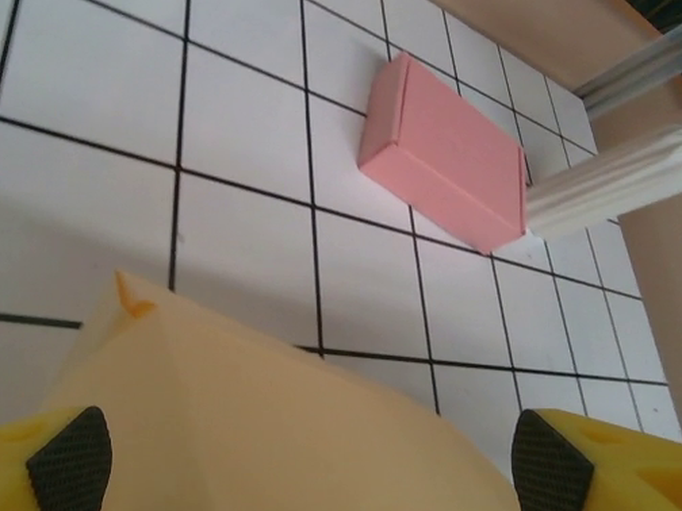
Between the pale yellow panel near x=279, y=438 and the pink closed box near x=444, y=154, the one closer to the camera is the pale yellow panel.
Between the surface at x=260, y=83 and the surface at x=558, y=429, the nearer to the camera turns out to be the surface at x=558, y=429.
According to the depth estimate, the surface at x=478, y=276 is 0.469 m from the camera.
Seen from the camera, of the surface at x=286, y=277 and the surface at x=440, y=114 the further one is the surface at x=440, y=114.
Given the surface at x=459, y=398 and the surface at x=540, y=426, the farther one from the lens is the surface at x=459, y=398.
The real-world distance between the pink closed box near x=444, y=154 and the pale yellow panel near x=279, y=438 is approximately 0.255 m.
